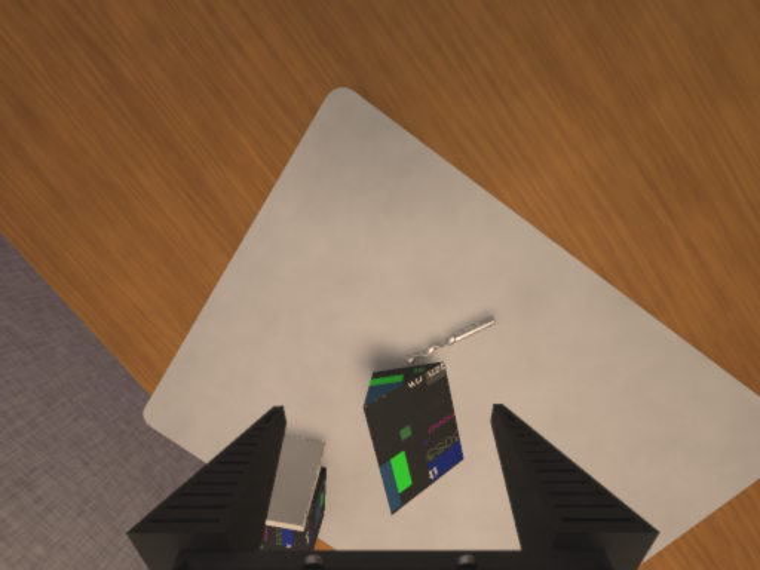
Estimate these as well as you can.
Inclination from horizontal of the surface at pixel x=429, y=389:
40 deg
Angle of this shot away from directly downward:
16 deg
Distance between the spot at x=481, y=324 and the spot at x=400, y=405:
9.8 cm
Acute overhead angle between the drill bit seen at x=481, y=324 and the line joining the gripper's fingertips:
29 deg
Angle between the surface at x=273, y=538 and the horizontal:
0 deg
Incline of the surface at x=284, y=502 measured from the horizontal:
68 deg
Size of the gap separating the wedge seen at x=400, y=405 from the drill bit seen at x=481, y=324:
0.5 cm
